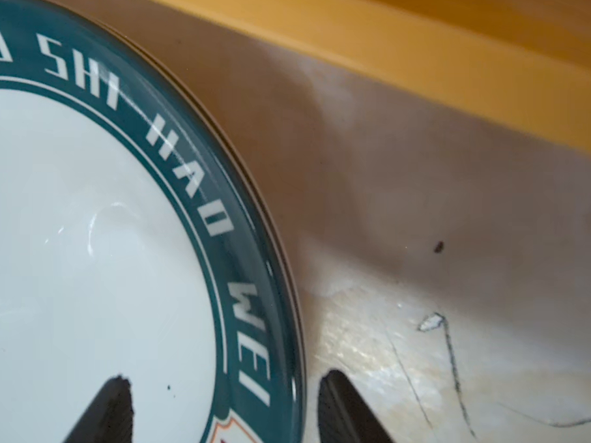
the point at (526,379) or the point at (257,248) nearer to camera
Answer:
The point at (257,248)
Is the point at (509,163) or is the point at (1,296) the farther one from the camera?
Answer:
The point at (1,296)
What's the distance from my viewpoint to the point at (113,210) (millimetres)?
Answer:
Roughly 129 mm
